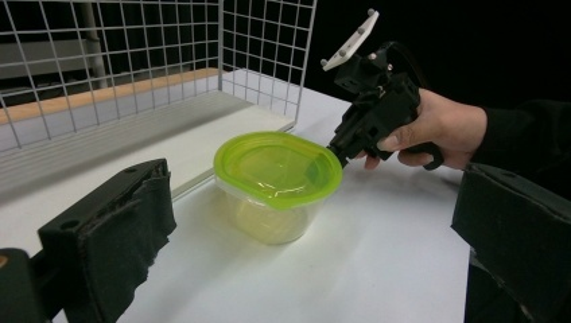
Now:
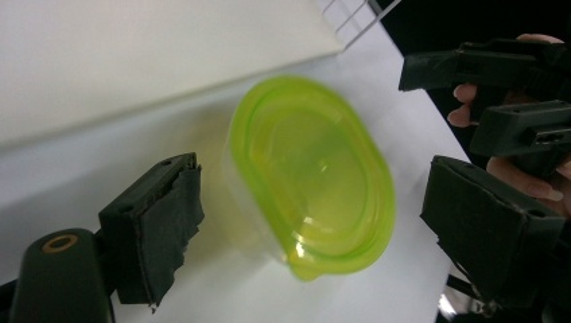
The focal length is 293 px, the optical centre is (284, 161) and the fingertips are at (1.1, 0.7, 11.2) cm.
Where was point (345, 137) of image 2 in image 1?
[289, 148]
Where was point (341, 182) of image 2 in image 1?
[296, 166]
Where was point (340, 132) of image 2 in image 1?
[284, 147]
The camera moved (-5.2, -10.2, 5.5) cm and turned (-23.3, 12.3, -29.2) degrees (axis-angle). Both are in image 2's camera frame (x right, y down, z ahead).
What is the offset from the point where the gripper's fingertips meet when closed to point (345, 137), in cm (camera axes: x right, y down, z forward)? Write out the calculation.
Match in image 1: (289, 148)
Lens distortion: small
With the camera's turn undone = (289, 148) rotated by (23.3, -12.3, 29.2) degrees = (264, 11)
Parallax in y = 11 − 137 = -126 px
Pixels from centre = 11 − 161 = -150 px
Depth = (focal length × move down − pixels from centre × move ahead) / parallax = (293 × (-10.2) − (-150) × 5.5) / (-126) = (-2988.6 − (-825)) / (-126) = -2163.6 / (-126) = 17.2 cm
Right of the camera = (x − centre x) × depth / focal length = (345 − 284) × 17.2 / 293 = 3.6 cm
Down from the camera = (y − centre y) × depth / focal length = (137 − 161) × 17.2 / 293 = -1.4 cm
Offset = (right, down, depth) − fingertips = (3.6, -1.4, 17.2) − (1.1, 0.7, 11.2) = (2.5, -2.1, 6.0) cm
Between the fingers? no
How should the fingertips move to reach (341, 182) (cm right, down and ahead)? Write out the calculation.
Match in image 1: (296, 166)
Lens distortion: small
With the camera's turn undone = (296, 166) rotated by (23.3, -12.3, 29.2) degrees = (261, 34)
Parallax in y = 34 − 182 = -148 px
Pixels from centre = 34 − 161 = -127 px
Depth = (focal length × move down − pixels from centre × move ahead) / parallax = (293 × (-10.2) − (-127) × 5.5) / (-148) = (-2988.6 − (-698.5)) / (-148) = -2290.1 / (-148) = 15.5 cm
Right of the camera = (x − centre x) × depth / focal length = (341 − 284) × 15.5 / 293 = 3.0 cm
Down from the camera = (y − centre y) × depth / focal length = (182 − 161) × 15.5 / 293 = 1.1 cm
Offset = (right, down, depth) − fingertips = (3.0, 1.1, 15.5) − (1.1, 0.7, 11.2) = (1.9, 0.4, 4.3) cm
Between the fingers? no
